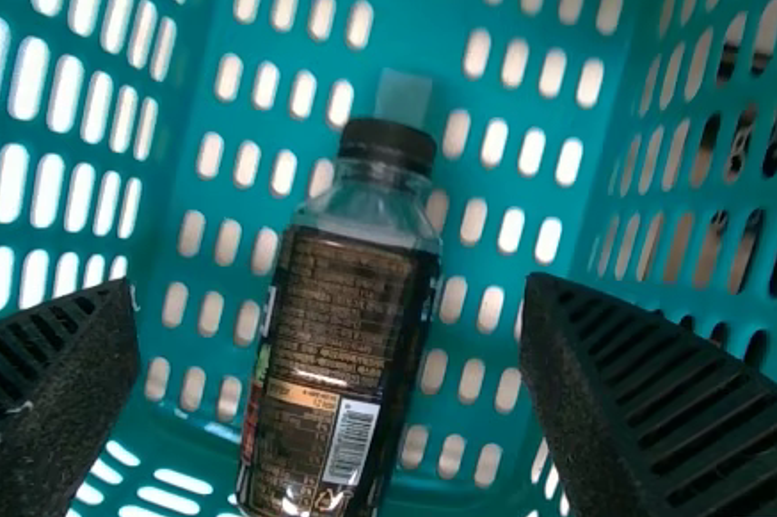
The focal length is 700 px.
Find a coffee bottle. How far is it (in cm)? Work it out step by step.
Location: (338, 365)
Endpoints: (265, 309), (421, 346)
Apparent size = √((421 - 265)² + (346 - 309)²) = 160 px
Actual size ≈ 6.0 cm
Depth = focal length · actual size / apparent size = 700 · 6.0 / 160 = 26.2 cm
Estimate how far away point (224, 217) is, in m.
0.312
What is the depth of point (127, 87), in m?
0.261
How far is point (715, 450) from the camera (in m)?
0.085
